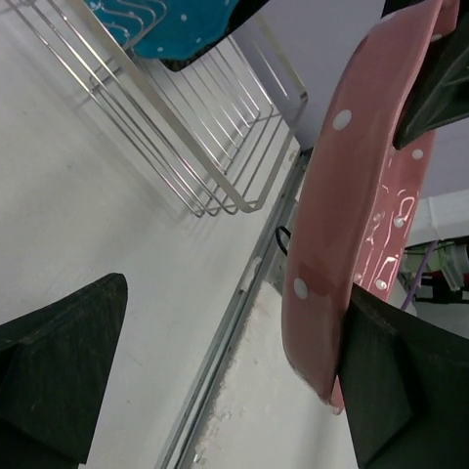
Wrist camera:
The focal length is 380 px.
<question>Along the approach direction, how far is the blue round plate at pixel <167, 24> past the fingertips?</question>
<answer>Approximately 39.3 cm.</answer>
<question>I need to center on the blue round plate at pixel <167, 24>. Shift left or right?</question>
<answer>Left, I think.</answer>
